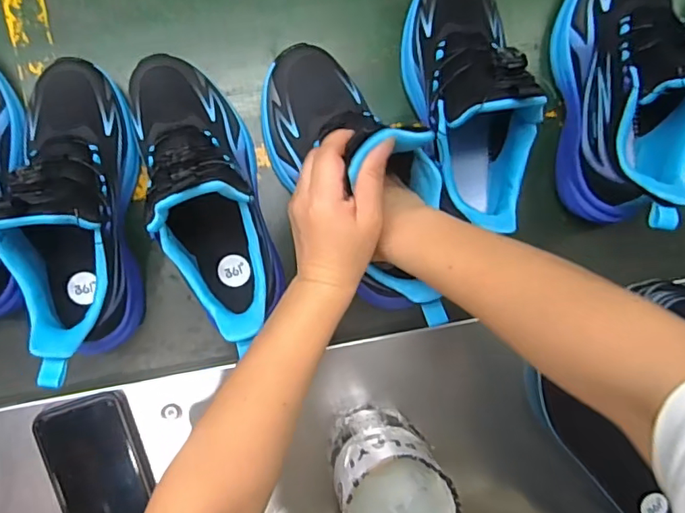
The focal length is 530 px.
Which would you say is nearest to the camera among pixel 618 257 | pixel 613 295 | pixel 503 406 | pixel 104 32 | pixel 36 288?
pixel 613 295

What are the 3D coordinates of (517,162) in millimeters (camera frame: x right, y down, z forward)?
(137, -73, 430)

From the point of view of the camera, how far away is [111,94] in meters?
0.43

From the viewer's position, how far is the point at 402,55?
1.624 ft

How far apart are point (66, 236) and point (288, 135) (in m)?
0.21

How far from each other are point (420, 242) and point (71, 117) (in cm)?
29.0

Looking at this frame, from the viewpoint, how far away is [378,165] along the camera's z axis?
0.35 metres

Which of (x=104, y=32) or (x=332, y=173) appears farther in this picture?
(x=104, y=32)

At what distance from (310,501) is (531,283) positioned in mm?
319

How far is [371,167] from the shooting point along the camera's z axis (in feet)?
1.16

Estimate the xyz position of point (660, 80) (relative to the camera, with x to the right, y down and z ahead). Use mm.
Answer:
(233, -129, 412)

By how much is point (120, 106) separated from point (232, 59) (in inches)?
4.34

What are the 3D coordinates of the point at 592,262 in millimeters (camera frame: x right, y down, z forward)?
(243, 7, 533)

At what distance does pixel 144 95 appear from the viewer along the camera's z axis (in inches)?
16.55

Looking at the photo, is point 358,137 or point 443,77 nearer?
point 358,137

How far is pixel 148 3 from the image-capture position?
0.47 metres

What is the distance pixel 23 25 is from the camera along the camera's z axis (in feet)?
1.50

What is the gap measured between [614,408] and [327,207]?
0.20 m

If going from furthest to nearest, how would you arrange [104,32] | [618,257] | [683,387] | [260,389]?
[618,257], [104,32], [260,389], [683,387]

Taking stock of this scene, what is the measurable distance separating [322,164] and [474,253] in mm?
112

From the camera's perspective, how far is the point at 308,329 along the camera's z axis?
0.35 m

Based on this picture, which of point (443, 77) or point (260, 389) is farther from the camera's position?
point (443, 77)

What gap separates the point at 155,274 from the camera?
480mm
